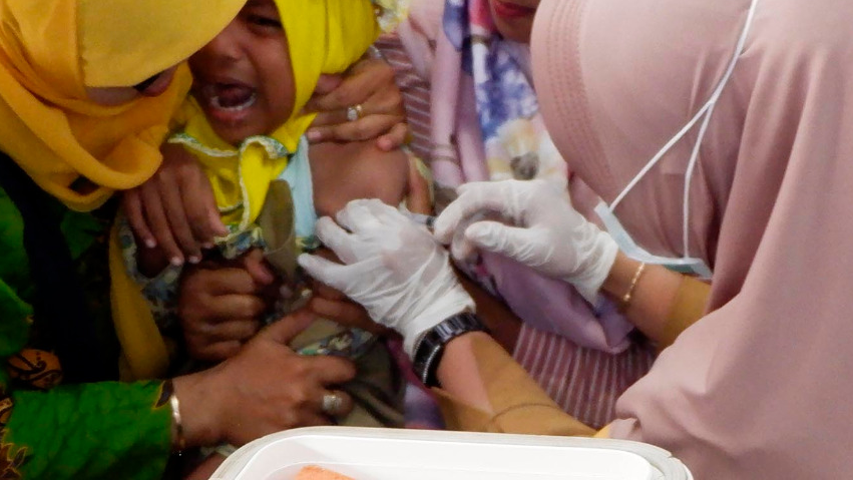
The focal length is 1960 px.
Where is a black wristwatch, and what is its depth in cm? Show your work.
Position in the image: (439, 343)
Endpoints: (415, 370), (471, 312)
Size in the image = √((471 - 415)² + (370 - 312)²) = 81 px
Real size ≈ 5.5 cm
Distance = focal length × real size / size in the image = 1960 × 5.5 / 81 = 133.1 cm
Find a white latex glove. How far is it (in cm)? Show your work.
Position in the image: (529, 231)
Endpoints: (449, 204), (612, 261)
Size in the image = √((612 - 449)² + (261 - 204)²) = 173 px
Real size ≈ 11.8 cm
Distance = focal length × real size / size in the image = 1960 × 11.8 / 173 = 133.7 cm
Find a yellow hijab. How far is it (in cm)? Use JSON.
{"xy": [314, 35], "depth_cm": 136.8}
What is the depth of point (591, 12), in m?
1.176
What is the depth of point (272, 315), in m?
1.364
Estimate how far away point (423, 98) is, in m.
1.459
